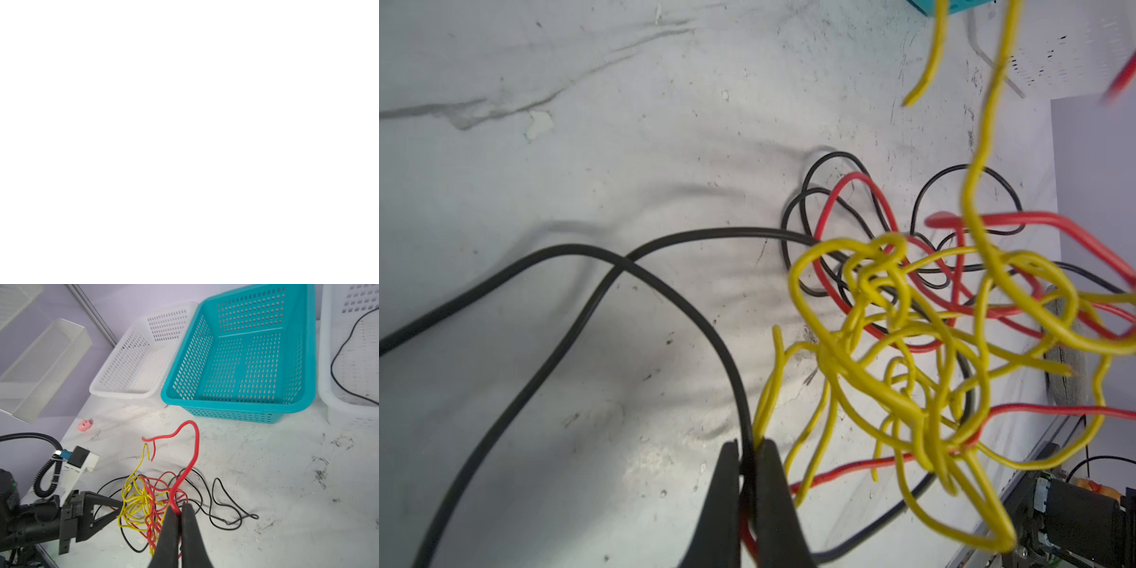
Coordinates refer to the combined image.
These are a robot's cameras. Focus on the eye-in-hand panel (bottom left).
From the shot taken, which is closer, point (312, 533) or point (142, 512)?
point (312, 533)

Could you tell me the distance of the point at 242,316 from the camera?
45.7 centimetres

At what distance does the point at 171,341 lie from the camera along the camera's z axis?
1.941 ft

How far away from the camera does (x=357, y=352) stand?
0.340m

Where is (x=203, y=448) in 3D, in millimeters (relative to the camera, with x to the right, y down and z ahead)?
(31, 48, 364)

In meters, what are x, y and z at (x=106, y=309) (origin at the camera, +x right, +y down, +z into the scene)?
(-0.343, -0.450, 0.622)

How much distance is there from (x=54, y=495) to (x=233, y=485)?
0.317m

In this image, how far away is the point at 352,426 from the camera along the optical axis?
0.275m

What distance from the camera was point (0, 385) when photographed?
0.427 meters

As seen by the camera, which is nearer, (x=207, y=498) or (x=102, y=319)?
(x=207, y=498)

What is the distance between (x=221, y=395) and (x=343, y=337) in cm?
28.0

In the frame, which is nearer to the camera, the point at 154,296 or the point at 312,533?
the point at 312,533

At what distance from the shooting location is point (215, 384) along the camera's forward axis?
1.421 feet

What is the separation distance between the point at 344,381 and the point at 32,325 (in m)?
0.851

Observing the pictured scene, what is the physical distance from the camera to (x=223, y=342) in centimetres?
50.0

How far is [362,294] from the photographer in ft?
1.169

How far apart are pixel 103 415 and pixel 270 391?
52.1cm
